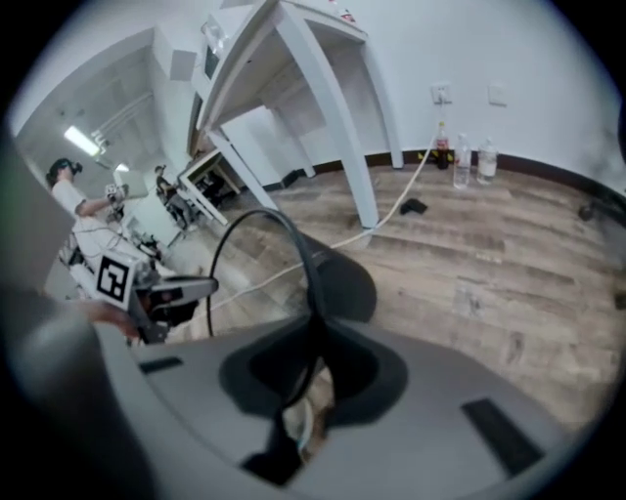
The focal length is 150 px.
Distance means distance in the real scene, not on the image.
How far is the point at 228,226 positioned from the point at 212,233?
0.400 m

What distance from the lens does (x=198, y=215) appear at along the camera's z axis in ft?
13.386

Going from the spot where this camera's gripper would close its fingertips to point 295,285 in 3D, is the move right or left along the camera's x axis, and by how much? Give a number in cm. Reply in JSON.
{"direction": "left", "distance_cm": 7.0}

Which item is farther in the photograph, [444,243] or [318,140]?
[318,140]

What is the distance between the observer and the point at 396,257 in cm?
43.1

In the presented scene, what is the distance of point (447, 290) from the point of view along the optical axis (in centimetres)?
29.8

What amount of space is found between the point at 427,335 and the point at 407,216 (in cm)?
41.8

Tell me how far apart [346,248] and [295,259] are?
0.754 ft

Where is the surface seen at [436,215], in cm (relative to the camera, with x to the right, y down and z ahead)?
(44.6, -11.5, 44.7)

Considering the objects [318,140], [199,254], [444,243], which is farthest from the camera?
[199,254]

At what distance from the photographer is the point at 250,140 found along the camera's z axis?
104.1cm

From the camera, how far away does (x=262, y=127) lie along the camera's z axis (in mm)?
1025

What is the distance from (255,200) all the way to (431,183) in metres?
1.665

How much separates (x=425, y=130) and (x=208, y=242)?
2.163 metres

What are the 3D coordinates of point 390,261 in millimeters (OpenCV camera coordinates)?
(236, 47, 433)

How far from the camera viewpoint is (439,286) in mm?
315

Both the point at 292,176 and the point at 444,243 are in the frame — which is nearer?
the point at 444,243

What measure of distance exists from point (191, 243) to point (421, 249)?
121.39 inches

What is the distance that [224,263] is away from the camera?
0.956m

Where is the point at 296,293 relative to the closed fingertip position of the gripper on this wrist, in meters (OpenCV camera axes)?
(-0.063, 0.119, 0.409)

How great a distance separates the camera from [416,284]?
352 millimetres

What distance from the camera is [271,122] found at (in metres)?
0.990

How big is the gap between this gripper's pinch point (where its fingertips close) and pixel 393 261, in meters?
0.409

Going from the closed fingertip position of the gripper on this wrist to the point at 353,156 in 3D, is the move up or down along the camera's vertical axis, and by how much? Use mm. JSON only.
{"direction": "up", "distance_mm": 297}

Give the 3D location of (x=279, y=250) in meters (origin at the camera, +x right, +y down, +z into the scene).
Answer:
(-0.189, 0.021, 0.740)

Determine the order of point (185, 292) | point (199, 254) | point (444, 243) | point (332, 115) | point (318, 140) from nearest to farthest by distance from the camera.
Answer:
point (185, 292)
point (332, 115)
point (444, 243)
point (318, 140)
point (199, 254)
